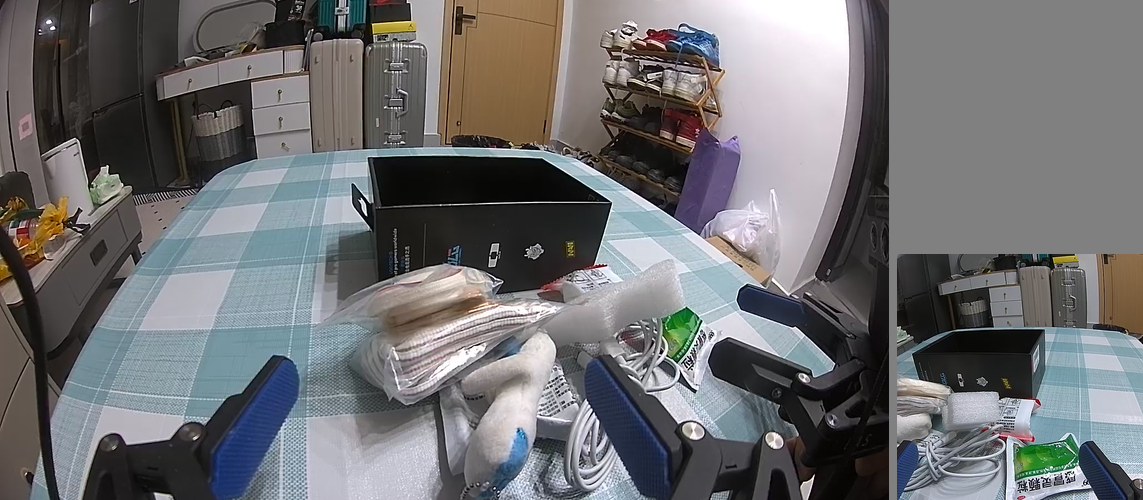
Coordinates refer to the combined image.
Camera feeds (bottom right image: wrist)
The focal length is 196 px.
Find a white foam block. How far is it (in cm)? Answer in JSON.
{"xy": [972, 405], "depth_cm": 14.4}
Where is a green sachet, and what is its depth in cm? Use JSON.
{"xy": [1045, 467], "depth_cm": 15.0}
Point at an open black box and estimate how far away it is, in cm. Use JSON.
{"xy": [985, 362], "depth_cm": 23.2}
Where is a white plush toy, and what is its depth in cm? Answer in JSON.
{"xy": [901, 426], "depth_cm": 18.1}
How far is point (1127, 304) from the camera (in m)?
1.819
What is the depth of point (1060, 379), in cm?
30.3
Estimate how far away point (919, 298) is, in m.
2.154
